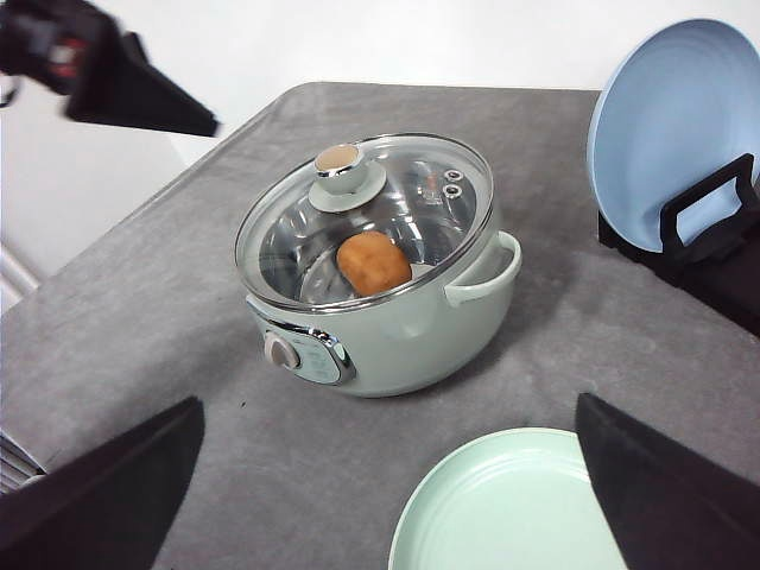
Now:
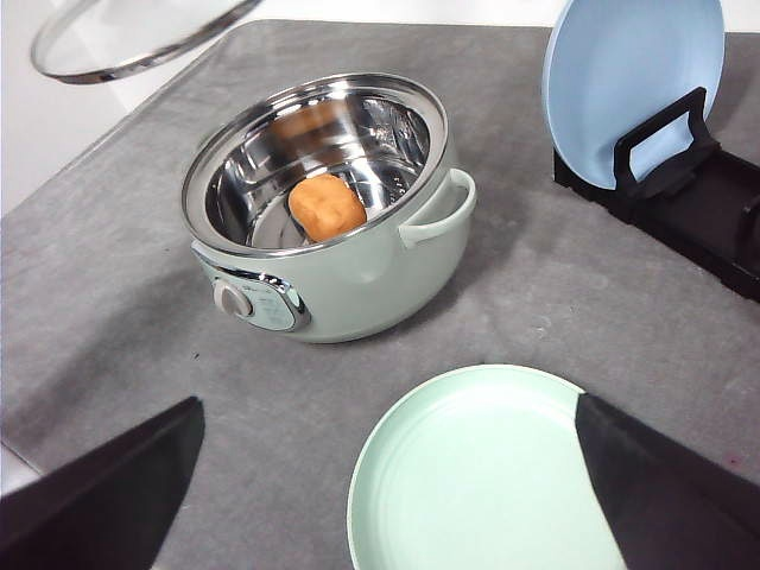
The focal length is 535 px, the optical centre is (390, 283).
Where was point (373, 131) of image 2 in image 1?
[420, 190]
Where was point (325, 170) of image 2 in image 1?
[373, 227]
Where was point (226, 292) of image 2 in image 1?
[276, 344]
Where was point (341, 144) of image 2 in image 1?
[389, 202]
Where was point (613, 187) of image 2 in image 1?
[660, 250]
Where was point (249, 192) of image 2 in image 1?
[299, 246]
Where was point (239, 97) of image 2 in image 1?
[291, 155]
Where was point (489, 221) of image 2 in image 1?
[533, 279]
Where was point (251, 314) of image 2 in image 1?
[298, 366]
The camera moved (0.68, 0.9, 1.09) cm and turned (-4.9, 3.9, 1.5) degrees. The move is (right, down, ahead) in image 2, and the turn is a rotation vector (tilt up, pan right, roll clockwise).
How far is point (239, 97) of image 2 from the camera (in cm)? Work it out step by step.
Match in image 1: (291, 155)
Lens distortion: small
Without the rotation = (291, 155) rotated by (4.9, -3.9, -1.5) degrees = (246, 106)
Shift in y = 106 - 97 = 9 px, too small to triangulate
Depth by eye ≈ 84.8 cm
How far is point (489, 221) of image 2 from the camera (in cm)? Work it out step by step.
Match in image 1: (533, 279)
Lens distortion: small
Without the rotation = (533, 279) rotated by (4.9, -3.9, -1.5) degrees = (494, 230)
Shift in y = 230 - 221 = 9 px, too small to triangulate
Depth by eye ≈ 54.6 cm
